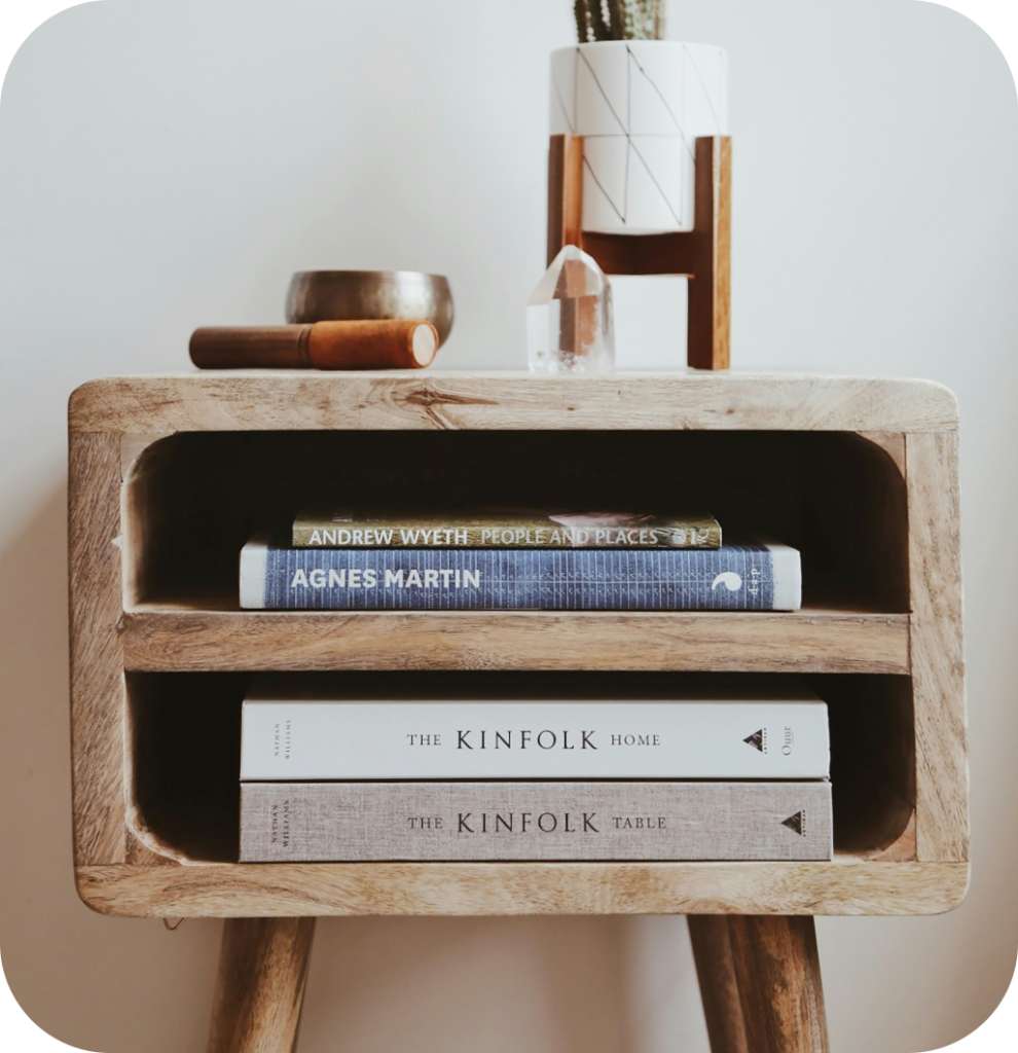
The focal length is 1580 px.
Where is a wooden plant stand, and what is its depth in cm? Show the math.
Location: (661, 249)
Edges: (549, 151), (731, 299)
Size in pixels = sqrt((731 - 549)^2 + (299 - 151)^2) = 235 px
True size: about 12.5 cm
Distance from the camera = focal length * true size / size in pixels = 1580 * 12.5 / 235 = 84.0 cm
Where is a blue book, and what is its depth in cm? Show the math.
Location: (522, 580)
Edges: (240, 580), (800, 580)
Size in pixels = 800 - 240 = 560 px
True size: about 26.3 cm
Distance from the camera = focal length * true size / size in pixels = 1580 * 26.3 / 560 = 74.2 cm
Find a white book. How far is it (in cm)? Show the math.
Location: (531, 738)
Edges: (245, 734), (826, 738)
Size in pixels = sqrt((826 - 245)^2 + (738 - 734)^2) = 581 px
True size: about 27.8 cm
Distance from the camera = focal length * true size / size in pixels = 1580 * 27.8 / 581 = 75.6 cm
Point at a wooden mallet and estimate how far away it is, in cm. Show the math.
Location: (317, 347)
Edges: (190, 349), (437, 342)
Size in pixels = sqrt((437 - 190)^2 + (349 - 342)^2) = 247 px
True size: about 12.4 cm
Distance from the camera = focal length * true size / size in pixels = 1580 * 12.4 / 247 = 79.3 cm
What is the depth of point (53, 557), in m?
1.01
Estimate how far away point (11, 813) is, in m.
1.01
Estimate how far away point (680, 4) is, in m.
0.98
